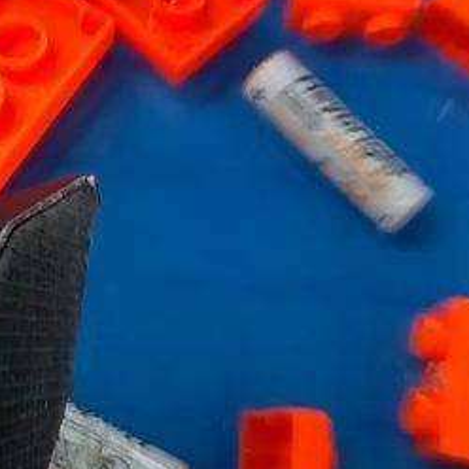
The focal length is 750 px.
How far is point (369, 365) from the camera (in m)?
0.159
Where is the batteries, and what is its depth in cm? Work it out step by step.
Pixel: (335, 137)
Edges: (260, 65), (412, 218)
Apparent size = sqrt((412 - 260)^2 + (218 - 65)^2) = 216 px
Actual size ≈ 4.9 cm
Depth = focal length * actual size / apparent size = 750 * 4.9 / 216 = 17.0 cm
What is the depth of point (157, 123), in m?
0.175
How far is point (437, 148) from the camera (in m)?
0.184
